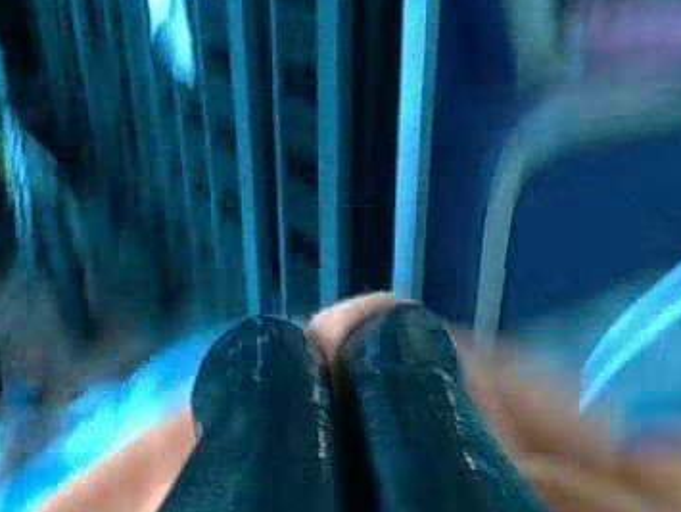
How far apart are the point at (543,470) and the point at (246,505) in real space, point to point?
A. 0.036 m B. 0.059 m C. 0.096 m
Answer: B. 0.059 m
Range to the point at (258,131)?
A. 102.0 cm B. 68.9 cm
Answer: A. 102.0 cm
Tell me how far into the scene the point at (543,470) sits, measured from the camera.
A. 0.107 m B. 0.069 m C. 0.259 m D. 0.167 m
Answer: A. 0.107 m
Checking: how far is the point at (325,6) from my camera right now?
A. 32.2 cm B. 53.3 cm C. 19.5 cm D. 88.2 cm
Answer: D. 88.2 cm
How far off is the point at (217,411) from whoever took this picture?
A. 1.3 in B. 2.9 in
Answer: B. 2.9 in
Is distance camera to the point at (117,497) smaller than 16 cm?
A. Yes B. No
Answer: A. Yes
